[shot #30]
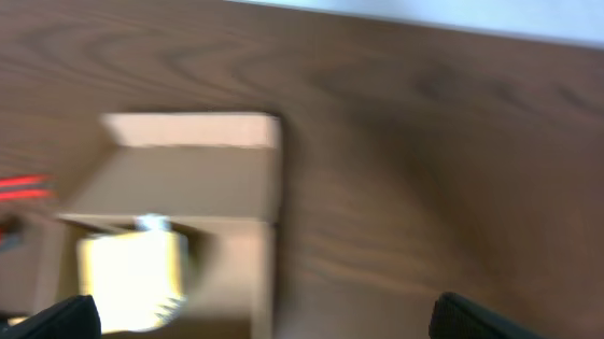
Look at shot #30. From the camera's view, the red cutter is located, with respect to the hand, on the left.
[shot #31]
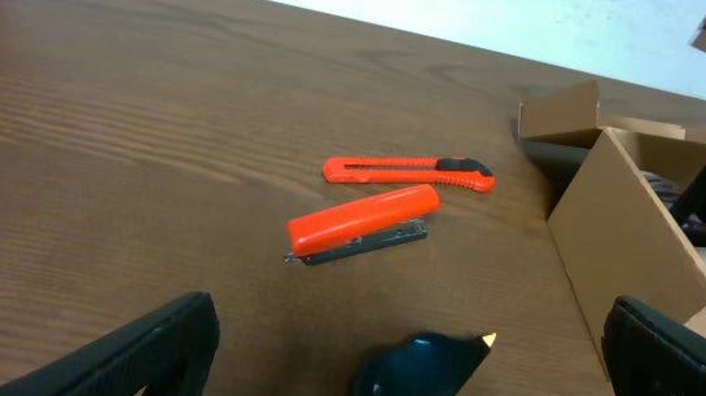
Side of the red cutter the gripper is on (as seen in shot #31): left
